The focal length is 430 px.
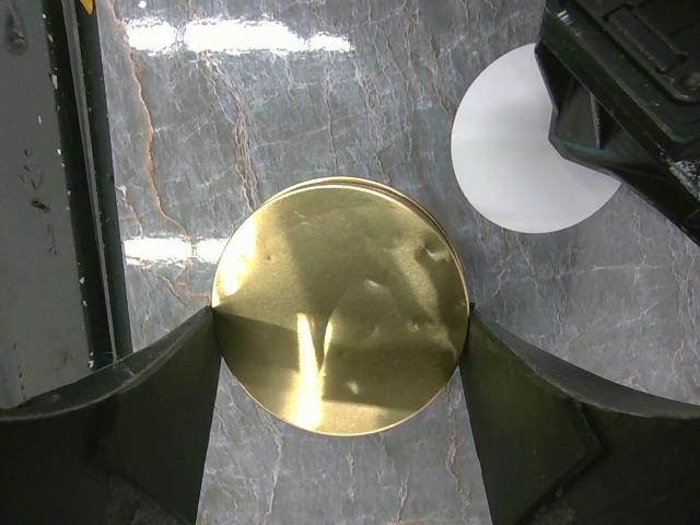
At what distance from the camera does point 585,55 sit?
10.2cm

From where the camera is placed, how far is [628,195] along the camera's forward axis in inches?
7.56

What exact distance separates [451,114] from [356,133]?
42mm

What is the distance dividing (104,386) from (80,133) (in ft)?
0.506

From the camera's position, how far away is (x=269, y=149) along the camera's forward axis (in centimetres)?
19.0

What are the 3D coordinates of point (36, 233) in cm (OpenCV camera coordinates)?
(-14.7, -1.4, 20.0)

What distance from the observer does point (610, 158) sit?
0.144m

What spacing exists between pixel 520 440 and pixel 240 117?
163mm

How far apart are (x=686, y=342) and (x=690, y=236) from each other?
13.5 cm

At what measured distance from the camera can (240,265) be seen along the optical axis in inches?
5.25

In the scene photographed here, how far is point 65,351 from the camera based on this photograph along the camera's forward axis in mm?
215

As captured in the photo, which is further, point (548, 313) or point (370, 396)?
point (548, 313)

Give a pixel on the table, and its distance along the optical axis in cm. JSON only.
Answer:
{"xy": [284, 120], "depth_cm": 18.7}

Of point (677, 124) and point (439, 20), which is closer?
point (677, 124)

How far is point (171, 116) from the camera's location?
0.187m

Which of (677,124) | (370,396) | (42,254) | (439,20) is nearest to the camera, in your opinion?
(677,124)

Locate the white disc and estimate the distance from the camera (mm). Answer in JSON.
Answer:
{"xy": [514, 164], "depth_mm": 189}

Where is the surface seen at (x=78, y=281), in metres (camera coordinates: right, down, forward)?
(-0.131, 0.009, 0.206)

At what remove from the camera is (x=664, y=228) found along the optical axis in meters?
0.195
